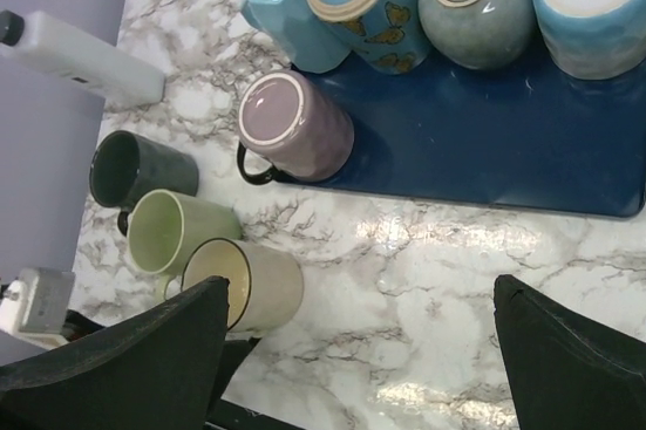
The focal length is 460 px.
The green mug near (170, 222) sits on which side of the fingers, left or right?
left
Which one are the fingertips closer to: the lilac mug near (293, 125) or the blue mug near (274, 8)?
lilac mug
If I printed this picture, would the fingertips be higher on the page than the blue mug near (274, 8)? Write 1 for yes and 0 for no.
0
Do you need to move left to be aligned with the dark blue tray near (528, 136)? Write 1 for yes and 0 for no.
0
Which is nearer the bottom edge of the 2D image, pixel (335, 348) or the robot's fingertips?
pixel (335, 348)
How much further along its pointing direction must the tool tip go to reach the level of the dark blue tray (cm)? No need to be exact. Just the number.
23
